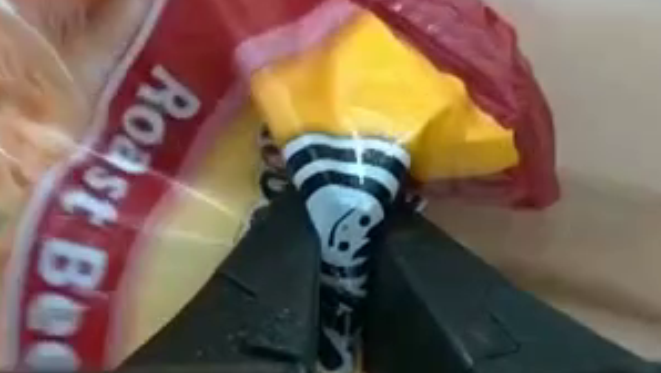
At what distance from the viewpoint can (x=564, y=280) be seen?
129 millimetres

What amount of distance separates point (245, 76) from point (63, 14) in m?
0.035

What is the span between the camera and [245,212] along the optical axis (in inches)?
4.41

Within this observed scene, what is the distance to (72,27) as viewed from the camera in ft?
0.372

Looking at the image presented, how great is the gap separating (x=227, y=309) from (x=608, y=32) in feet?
0.268

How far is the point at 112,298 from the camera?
11.5cm

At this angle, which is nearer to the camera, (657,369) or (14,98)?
(657,369)

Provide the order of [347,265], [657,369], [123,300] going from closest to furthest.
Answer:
[657,369]
[347,265]
[123,300]

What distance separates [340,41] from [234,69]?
0.054ft

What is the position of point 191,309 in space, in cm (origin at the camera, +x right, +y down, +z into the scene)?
(-1.3, 1.1, 6.9)

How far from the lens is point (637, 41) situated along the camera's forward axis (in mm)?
116

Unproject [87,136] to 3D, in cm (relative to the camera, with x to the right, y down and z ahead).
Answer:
(-4.0, -0.8, 11.5)

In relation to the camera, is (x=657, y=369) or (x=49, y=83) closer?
(x=657, y=369)

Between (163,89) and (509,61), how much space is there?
0.052 metres

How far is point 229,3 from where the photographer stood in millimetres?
104

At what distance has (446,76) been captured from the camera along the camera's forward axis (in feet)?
0.337

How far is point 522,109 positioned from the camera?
4.17 inches

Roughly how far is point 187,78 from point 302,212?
0.030 meters

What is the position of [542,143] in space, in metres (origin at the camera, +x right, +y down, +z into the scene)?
(0.033, -0.007, 0.115)

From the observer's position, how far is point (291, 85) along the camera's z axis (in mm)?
101

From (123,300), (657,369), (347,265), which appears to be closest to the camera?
(657,369)

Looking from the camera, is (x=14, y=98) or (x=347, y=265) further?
(x=14, y=98)
